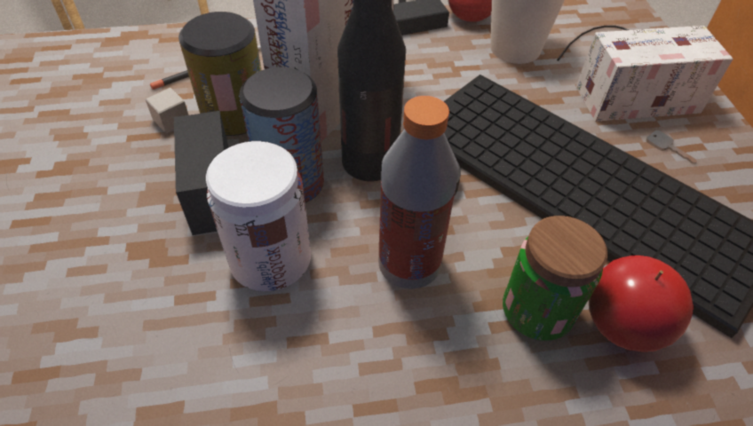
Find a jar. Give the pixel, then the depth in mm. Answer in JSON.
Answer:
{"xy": [260, 215], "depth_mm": 420}

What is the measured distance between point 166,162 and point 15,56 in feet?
0.951

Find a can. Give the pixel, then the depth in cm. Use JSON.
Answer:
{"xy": [287, 120], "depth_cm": 47.4}

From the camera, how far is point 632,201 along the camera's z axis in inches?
21.77

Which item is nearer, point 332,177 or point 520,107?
point 332,177

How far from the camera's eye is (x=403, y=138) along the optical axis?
1.312 ft

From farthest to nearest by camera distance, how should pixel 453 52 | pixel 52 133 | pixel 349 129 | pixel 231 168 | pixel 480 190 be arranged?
pixel 453 52 → pixel 52 133 → pixel 480 190 → pixel 349 129 → pixel 231 168

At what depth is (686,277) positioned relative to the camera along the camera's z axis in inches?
19.61

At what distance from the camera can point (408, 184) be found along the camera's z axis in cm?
40.7

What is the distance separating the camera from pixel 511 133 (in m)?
0.613

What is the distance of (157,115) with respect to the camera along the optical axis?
61.1 cm

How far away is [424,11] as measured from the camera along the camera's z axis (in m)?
0.744

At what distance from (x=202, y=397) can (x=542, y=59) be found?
1.833 ft

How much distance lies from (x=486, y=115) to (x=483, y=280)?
8.04 inches

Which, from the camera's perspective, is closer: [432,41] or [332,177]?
[332,177]

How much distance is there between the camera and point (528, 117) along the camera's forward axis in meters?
0.627

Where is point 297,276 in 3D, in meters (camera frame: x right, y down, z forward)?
(-0.069, 0.055, 0.497)

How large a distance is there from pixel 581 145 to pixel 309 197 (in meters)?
0.289

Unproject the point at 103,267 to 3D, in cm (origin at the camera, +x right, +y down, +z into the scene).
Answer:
(-24.5, 4.9, 51.4)
